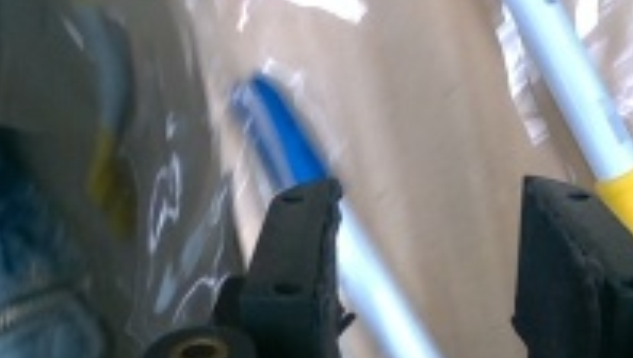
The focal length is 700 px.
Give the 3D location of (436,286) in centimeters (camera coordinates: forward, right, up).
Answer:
(22.1, 3.9, -3.4)

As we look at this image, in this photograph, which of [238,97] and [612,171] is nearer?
[612,171]

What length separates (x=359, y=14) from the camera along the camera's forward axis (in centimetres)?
22.0

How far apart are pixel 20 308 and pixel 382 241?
0.459 feet

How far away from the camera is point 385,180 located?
0.222m

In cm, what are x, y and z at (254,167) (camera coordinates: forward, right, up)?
(22.6, -1.9, 0.4)

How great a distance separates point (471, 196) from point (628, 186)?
1.85 inches

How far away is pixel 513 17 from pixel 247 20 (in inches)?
3.30

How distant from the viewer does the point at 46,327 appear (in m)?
0.265

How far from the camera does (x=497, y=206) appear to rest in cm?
21.7

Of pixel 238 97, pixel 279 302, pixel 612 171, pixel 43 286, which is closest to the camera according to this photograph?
pixel 279 302

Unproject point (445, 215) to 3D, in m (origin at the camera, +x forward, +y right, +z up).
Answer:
(0.219, 0.042, -0.012)

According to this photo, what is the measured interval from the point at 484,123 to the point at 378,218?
4.5cm

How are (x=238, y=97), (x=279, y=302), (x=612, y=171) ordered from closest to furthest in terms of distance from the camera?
(x=279, y=302)
(x=612, y=171)
(x=238, y=97)

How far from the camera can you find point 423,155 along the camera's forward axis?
0.720 feet

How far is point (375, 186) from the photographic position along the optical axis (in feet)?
0.729

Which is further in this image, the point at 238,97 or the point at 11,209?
the point at 11,209

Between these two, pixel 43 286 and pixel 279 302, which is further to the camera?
pixel 43 286

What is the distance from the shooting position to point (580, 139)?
0.208m

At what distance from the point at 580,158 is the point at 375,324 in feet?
0.271

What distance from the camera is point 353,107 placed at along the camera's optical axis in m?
0.222

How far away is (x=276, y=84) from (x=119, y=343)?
12.4cm

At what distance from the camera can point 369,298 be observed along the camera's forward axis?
8.39 inches
